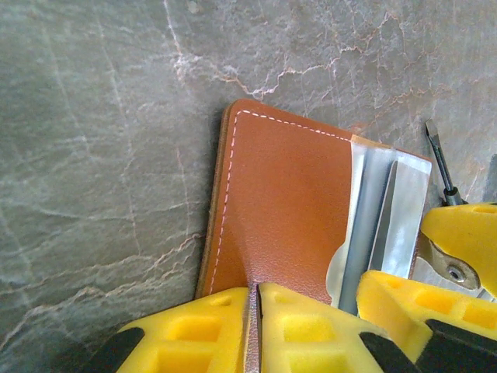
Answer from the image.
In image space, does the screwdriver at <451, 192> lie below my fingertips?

No.

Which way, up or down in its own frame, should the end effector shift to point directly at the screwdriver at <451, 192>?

Down.

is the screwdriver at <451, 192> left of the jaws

No.

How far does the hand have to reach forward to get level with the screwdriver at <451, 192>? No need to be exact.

12 cm.

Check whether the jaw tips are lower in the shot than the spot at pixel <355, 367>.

No.

